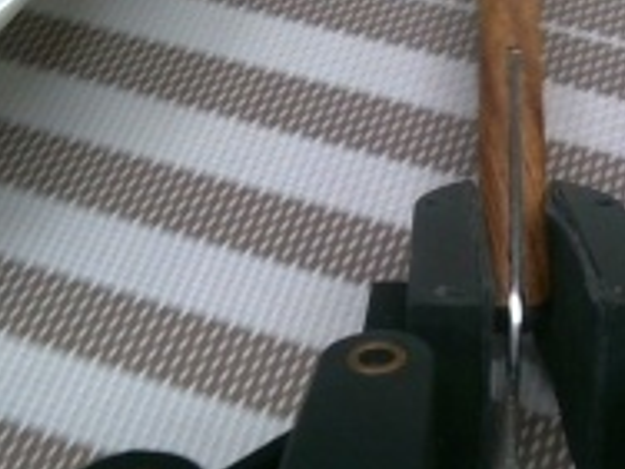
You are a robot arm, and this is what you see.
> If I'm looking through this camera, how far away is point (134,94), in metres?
roughly 0.13 m
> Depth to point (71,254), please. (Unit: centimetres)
roughly 12 cm
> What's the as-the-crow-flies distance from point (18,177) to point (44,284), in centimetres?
roughly 2 cm
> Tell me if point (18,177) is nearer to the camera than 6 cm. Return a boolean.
false
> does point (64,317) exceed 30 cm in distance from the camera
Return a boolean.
false
